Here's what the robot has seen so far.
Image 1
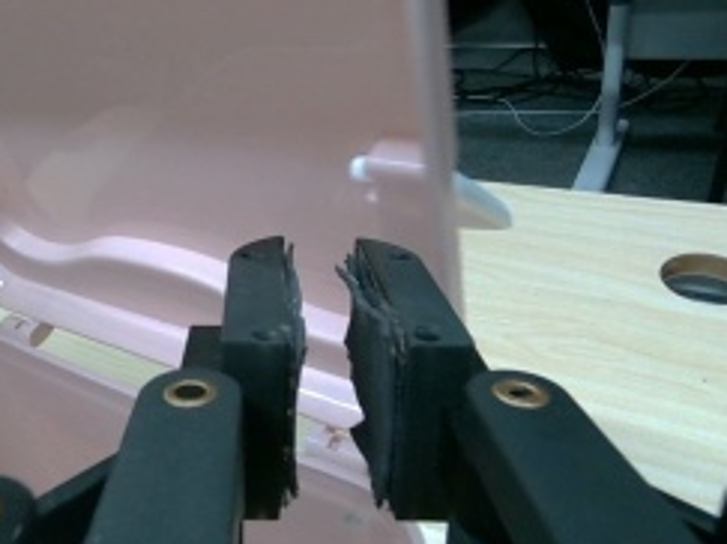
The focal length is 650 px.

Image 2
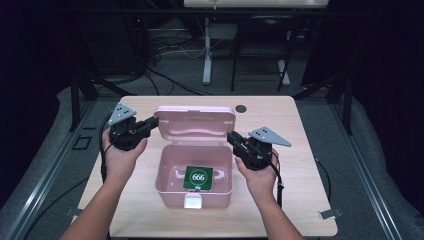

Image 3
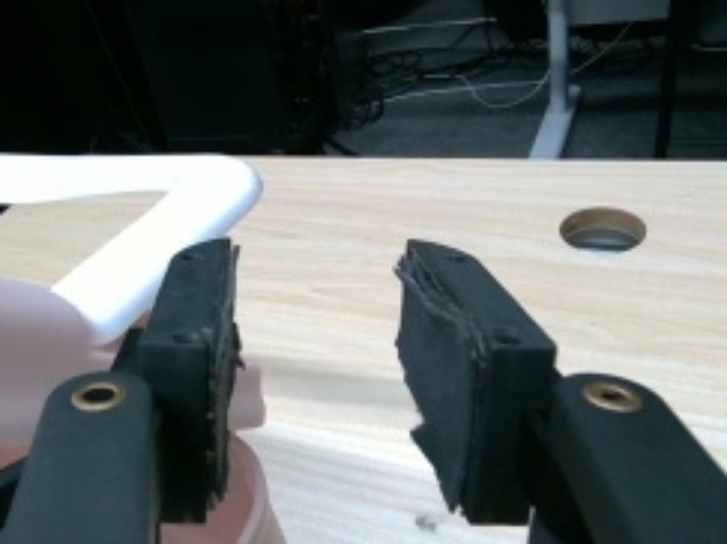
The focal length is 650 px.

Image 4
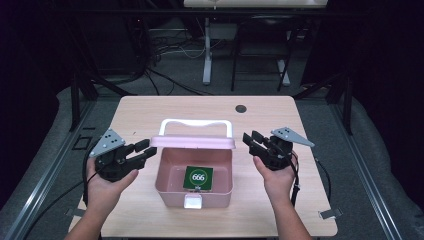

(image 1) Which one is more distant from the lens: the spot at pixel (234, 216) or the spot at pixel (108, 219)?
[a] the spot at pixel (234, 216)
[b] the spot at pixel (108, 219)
b
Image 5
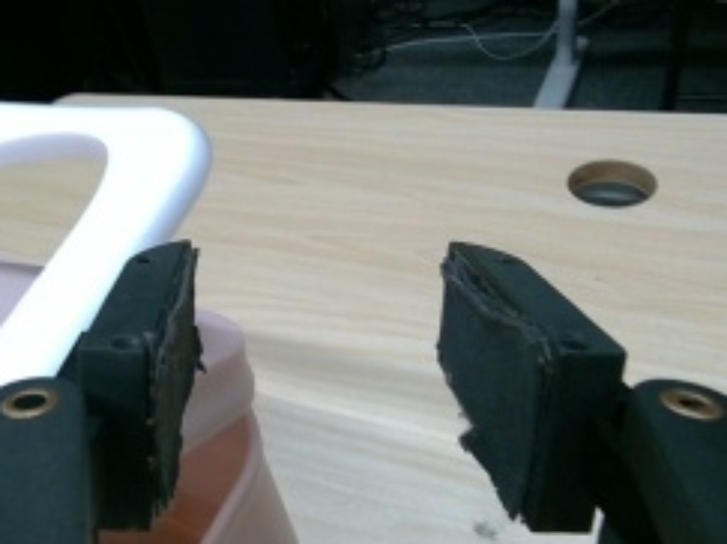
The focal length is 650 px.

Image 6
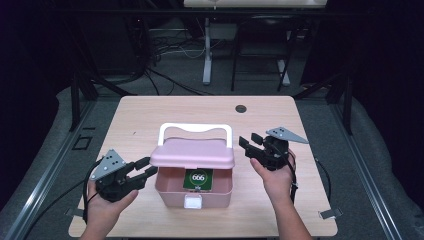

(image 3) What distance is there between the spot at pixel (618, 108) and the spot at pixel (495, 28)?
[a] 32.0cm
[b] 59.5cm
b
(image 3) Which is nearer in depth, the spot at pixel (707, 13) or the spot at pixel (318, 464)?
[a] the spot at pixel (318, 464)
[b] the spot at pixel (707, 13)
a
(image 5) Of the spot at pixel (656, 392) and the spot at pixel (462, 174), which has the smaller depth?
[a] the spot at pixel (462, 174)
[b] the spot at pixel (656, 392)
b
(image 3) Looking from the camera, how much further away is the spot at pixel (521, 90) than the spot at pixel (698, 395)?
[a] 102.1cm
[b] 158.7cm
b
